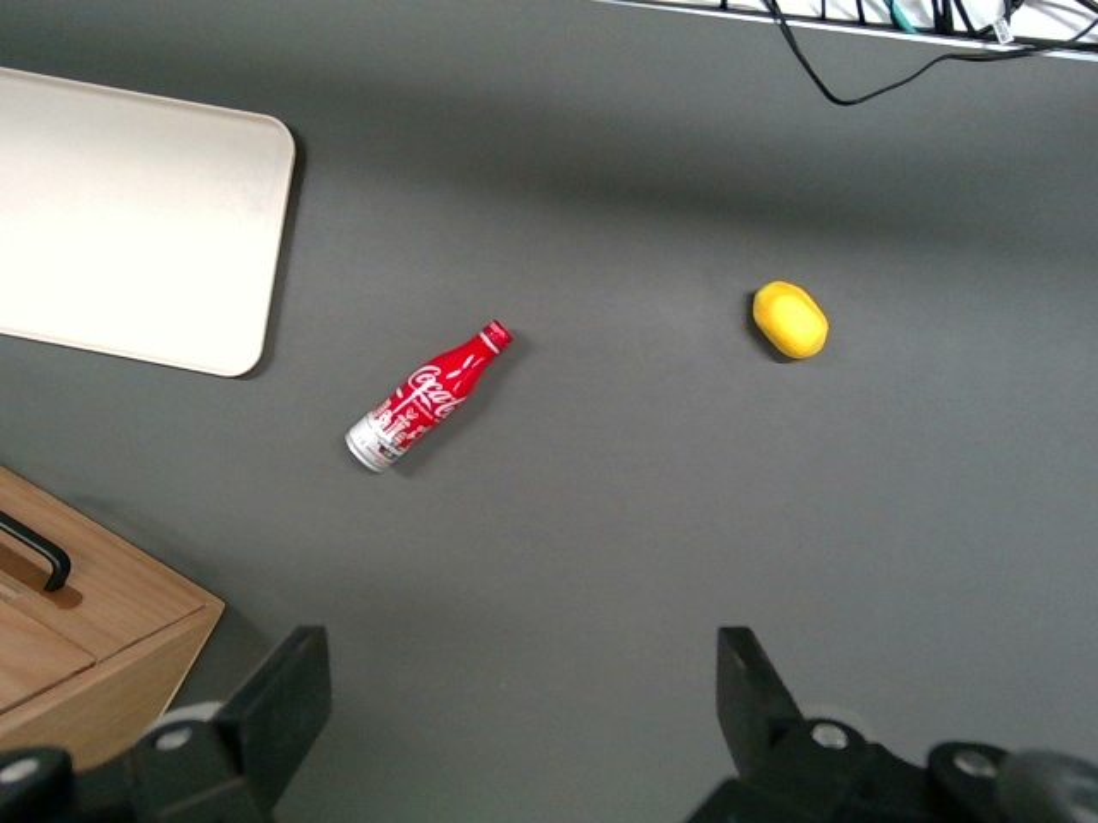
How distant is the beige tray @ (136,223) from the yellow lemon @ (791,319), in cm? ~67.2 centimetres
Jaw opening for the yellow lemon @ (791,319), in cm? ~8.5 centimetres
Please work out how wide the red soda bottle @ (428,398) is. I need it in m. ~0.051 metres
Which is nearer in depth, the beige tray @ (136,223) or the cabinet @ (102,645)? The cabinet
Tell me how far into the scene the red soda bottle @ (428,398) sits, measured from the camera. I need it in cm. ~63.8 centimetres
